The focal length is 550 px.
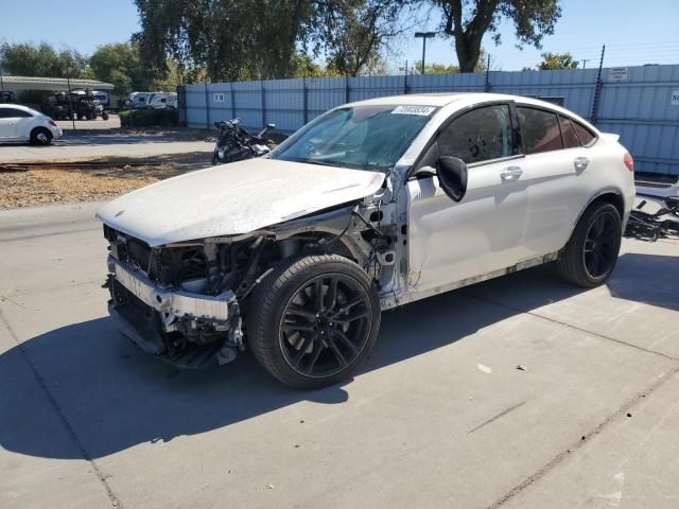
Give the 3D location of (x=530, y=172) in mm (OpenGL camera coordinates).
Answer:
(1513, 650, -4367)

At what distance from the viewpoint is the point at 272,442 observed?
2.95 m

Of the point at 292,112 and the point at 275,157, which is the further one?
the point at 292,112

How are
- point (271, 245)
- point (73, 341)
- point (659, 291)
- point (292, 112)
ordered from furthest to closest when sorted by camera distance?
point (292, 112) → point (659, 291) → point (73, 341) → point (271, 245)

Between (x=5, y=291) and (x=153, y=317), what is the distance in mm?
2805

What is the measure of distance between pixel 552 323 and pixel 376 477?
2445 millimetres

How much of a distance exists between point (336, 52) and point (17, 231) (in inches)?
1227

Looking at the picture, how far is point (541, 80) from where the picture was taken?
15547 mm

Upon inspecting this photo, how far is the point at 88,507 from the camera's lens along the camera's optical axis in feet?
8.13

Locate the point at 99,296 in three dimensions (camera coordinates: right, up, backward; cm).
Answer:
(-225, -39, -516)

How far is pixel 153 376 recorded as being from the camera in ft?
12.0

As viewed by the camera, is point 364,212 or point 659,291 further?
point 659,291

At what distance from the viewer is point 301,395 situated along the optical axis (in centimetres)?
342

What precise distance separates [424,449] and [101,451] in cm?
168

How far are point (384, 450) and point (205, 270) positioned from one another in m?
1.44

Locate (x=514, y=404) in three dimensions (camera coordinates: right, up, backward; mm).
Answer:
(1041, -896, -3297)

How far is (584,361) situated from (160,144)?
73.6 feet

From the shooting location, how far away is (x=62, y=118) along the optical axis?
141 ft

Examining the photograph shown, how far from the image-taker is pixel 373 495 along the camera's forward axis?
254 centimetres

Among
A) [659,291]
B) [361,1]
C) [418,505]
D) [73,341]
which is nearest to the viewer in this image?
[418,505]

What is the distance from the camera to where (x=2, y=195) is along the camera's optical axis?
10453 millimetres

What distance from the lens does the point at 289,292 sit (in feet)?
10.4
